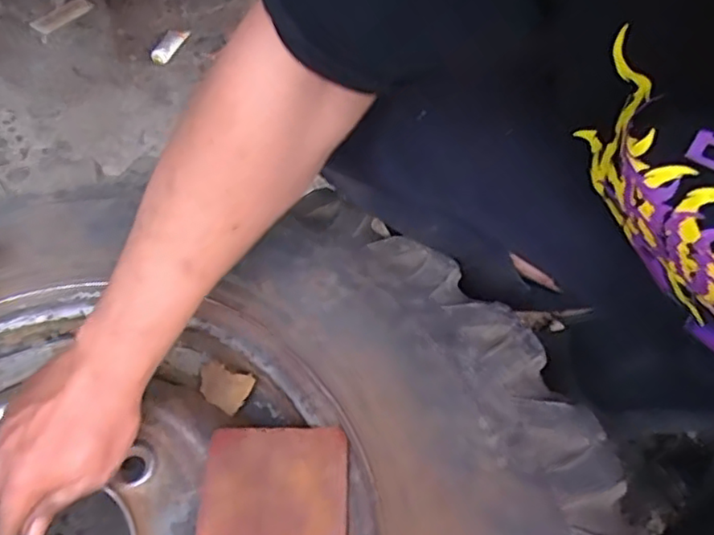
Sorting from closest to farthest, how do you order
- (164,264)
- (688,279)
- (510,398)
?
(688,279)
(164,264)
(510,398)

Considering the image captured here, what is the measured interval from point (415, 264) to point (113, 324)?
259mm

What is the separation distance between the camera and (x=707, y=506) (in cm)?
55.3

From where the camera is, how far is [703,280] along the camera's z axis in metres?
0.286

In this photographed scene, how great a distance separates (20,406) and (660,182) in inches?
15.51

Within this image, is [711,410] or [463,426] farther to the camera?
[711,410]

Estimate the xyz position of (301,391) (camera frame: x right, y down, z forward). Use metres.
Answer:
(-0.045, 0.095, 0.494)

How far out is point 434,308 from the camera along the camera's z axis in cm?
51.5

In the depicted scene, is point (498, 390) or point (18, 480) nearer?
point (18, 480)

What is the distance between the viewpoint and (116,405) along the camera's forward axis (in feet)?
1.341

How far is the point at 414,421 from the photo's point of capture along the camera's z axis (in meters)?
0.449

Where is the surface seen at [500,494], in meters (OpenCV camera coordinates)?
(0.086, 0.139, 0.416)

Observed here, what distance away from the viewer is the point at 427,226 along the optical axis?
1.691 ft

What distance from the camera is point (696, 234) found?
0.867ft

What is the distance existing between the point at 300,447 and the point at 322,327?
3.53 inches

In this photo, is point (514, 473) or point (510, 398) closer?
point (514, 473)

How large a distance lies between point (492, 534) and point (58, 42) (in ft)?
3.463

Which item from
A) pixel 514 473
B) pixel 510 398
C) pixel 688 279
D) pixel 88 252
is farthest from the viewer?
pixel 88 252

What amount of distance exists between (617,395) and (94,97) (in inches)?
34.28

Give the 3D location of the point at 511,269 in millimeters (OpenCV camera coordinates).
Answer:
(122, 0, 525)

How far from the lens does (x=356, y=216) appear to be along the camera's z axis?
1.951 ft

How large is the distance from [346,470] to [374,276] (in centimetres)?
15.3

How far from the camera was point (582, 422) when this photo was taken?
470 millimetres
